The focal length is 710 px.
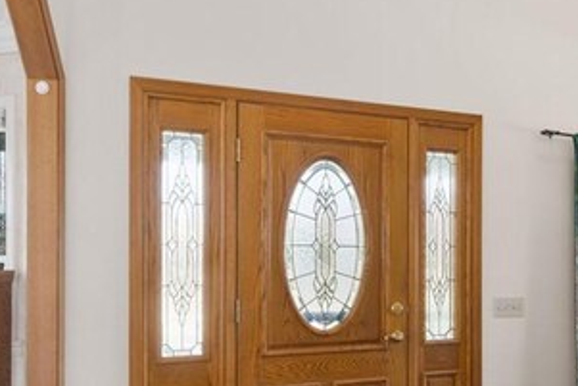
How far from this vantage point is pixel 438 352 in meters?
3.85

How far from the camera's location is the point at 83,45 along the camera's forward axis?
3.28 meters

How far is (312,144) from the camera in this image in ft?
12.0

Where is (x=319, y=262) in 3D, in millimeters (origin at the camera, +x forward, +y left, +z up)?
(3654, -162, -358)

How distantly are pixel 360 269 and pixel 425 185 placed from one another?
2.02 ft

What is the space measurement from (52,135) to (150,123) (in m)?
0.44

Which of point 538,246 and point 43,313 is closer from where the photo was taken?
point 43,313

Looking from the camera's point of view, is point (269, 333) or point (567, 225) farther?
point (567, 225)

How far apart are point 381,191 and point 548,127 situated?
4.12ft

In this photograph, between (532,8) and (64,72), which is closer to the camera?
(64,72)

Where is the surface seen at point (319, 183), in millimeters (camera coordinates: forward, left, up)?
(3680, -163, 45)

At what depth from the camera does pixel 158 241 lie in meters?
3.36

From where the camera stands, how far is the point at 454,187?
4.00 metres

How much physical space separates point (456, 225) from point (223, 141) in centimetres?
141

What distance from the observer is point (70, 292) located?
3172mm

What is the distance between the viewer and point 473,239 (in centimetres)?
397

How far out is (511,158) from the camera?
164 inches

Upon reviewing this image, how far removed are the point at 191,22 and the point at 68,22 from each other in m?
0.54

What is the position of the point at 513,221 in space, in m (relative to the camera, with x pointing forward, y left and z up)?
(4.13, -1.34, -0.17)

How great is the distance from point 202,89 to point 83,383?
4.72 ft

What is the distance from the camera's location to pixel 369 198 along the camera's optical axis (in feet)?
12.3
